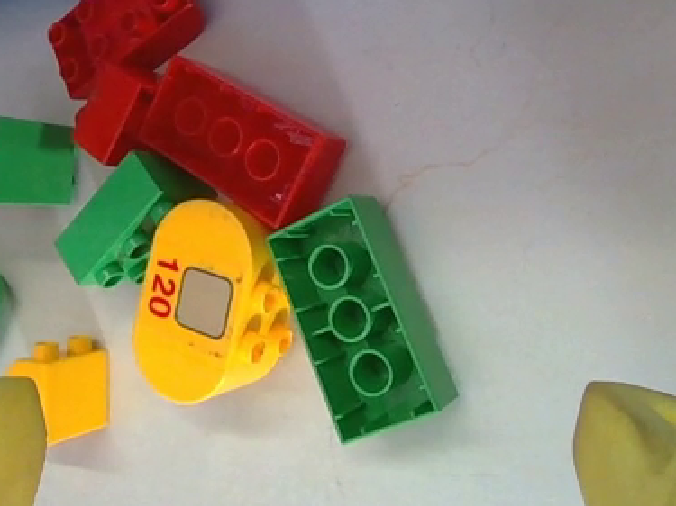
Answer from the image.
- Quick one: tapping the green brick seen at [363, 314] to move it farther from the square yellow brick seen at [74, 379]. left or right side, as seen in the image?
- left
- To spot the square yellow brick seen at [74, 379] near the beginning of an edge-to-edge sweep of the photo, should the sweep begin at the right or left edge?
- left
